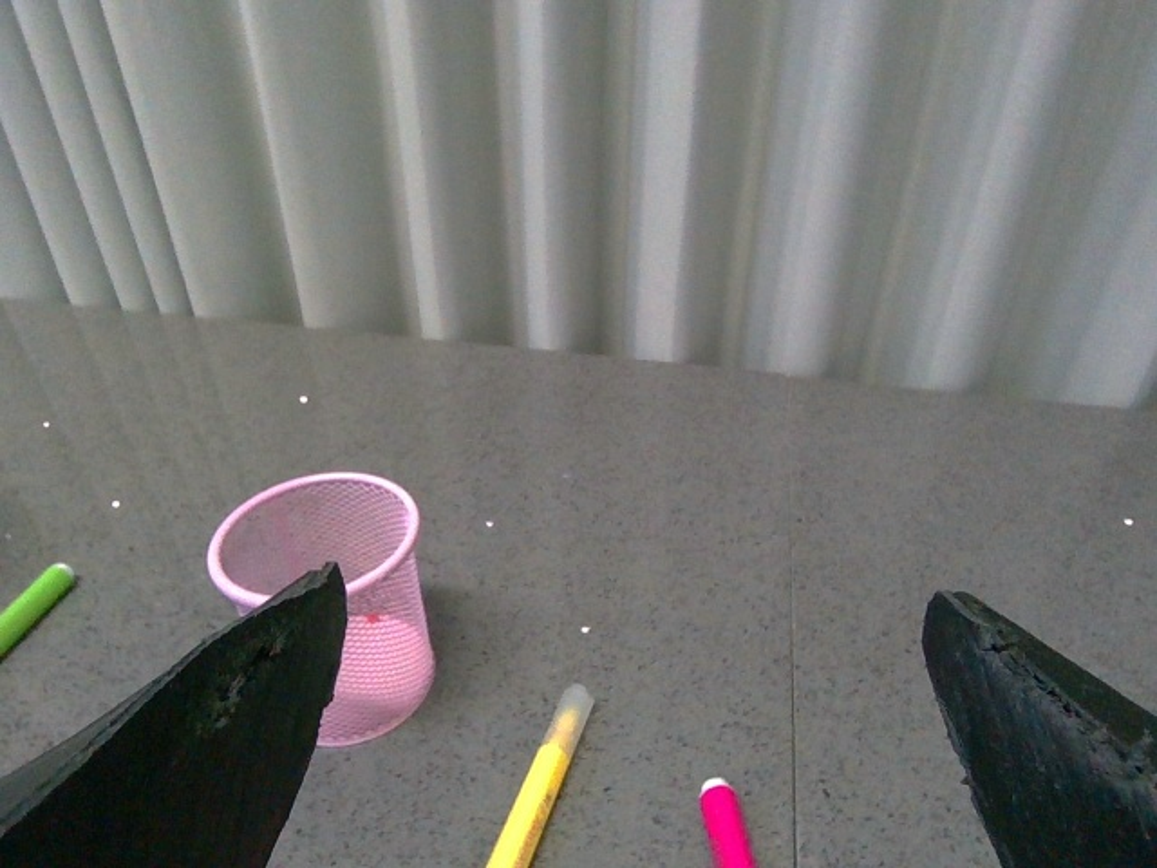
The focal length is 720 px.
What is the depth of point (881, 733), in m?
0.338
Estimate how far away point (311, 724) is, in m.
0.090
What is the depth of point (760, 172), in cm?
61.1
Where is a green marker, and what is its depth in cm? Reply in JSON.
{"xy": [29, 606], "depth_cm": 39.5}
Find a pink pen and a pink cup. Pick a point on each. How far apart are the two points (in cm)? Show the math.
Pink pen: pixel (716, 796), depth ≈ 30.1 cm
Pink cup: pixel (355, 519), depth ≈ 35.0 cm
Offset in the image plane ≈ 20.0 cm
Depth offset = 35.0 - 30.1 = 4.9 cm
Distance = √(offset in the image plane² + depth offset²) = √(20.0² + 4.9²) = 20.6 cm
